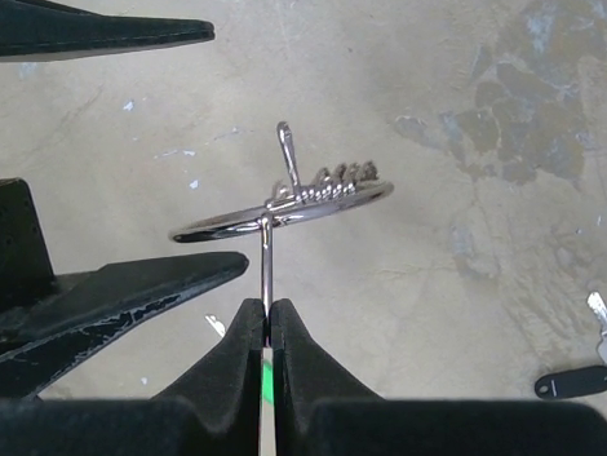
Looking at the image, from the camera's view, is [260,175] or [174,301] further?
[260,175]

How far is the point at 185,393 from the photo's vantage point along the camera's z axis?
0.077 metres

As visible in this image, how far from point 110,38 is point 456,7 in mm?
242

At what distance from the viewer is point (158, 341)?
386mm

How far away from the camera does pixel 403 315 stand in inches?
13.90

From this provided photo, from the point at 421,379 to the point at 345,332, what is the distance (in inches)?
2.48

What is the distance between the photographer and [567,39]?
30.7cm

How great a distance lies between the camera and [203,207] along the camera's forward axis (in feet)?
1.180

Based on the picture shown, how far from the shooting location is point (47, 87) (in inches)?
14.19

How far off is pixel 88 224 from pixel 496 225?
290mm

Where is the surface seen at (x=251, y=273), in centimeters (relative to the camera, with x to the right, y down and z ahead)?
(-3.8, 3.3, 36.3)

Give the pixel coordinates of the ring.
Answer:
(282,208)

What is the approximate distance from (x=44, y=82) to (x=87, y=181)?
77mm

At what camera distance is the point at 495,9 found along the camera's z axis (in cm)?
31.0

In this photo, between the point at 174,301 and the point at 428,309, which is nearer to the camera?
the point at 174,301

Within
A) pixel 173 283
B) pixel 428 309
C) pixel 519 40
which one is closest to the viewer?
pixel 173 283

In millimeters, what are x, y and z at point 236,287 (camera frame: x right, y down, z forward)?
(-49, 43, 367)

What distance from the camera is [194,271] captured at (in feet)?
0.541
